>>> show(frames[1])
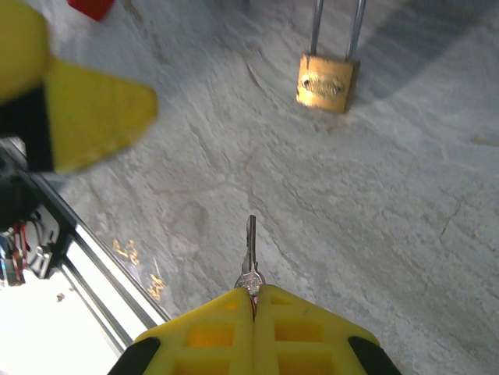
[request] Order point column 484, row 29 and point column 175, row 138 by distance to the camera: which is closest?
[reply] Pretty sure it's point column 484, row 29.
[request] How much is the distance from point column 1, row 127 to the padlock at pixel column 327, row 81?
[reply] Approximately 0.154 metres.
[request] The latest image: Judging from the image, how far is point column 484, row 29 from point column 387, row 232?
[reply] I'd say 0.101 metres.
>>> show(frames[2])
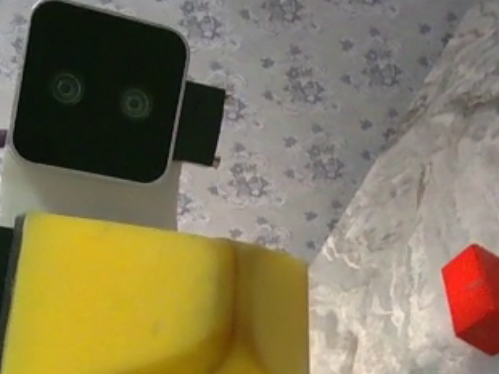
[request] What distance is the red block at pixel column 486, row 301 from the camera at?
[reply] Around 0.370 metres.
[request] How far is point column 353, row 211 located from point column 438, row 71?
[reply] Somewhere around 0.157 metres.
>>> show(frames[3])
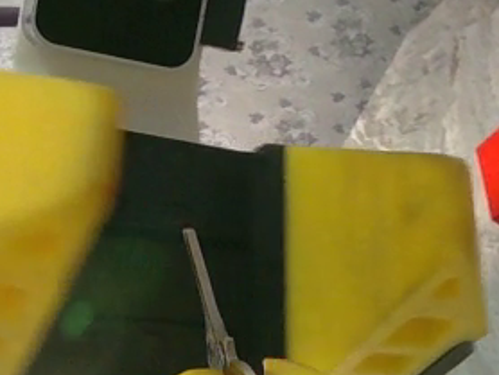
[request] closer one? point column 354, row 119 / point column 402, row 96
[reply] Closer: point column 402, row 96
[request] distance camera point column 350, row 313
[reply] It's roughly 0.127 metres from the lens.
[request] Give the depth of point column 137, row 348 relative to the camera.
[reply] 0.150 metres or so.
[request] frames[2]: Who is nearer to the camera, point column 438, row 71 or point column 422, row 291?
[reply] Point column 422, row 291, it seems.
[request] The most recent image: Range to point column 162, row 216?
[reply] Estimated at 0.151 metres.
